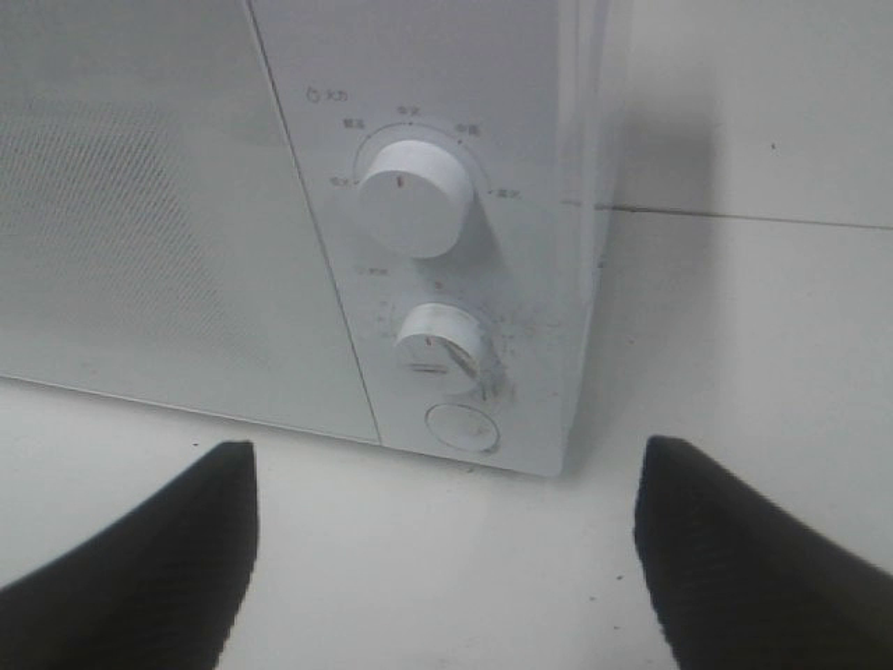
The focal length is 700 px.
Question: Does the end effector need a leftward or rightward shift to align with the round button located at <461, 426>?
Answer: Right.

Question: Compute the distance along the gripper's forward axis from the finger tips to the round button located at <461, 426>. Give it in cm.
Answer: 18.7 cm.

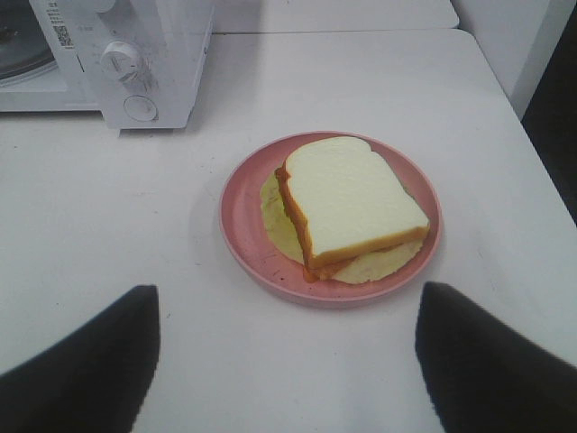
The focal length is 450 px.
Question: Does the end effector need a leftward or rightward shift to align with the white round plastic knob located at <121, 59>?
Answer: Left.

Question: Compute the distance along the gripper's forward axis from the finger tips to the white round plastic knob located at <121, 59>. Give it in cm.
Answer: 36.3 cm.

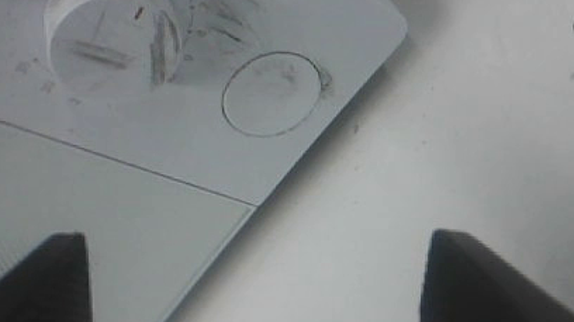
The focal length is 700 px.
Question: Does the end effector need a leftward or rightward shift to align with the white round plastic knob located at <117, 30>?
Answer: Left.

Question: Compute the distance along the gripper's forward axis from the finger tips to the white round plastic knob located at <117, 30>. Give it in cm.
Answer: 8.3 cm.

